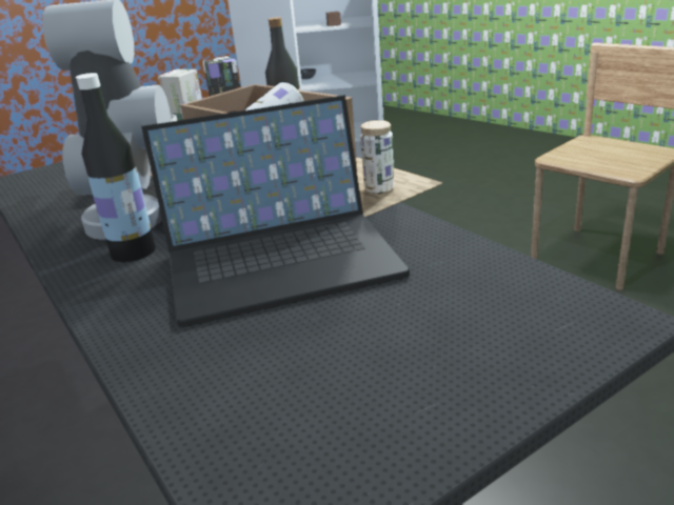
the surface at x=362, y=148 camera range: 1183mm
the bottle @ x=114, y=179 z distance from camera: 980mm
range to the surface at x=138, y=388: 740mm
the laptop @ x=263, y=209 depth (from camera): 1064mm
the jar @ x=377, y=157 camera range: 1173mm
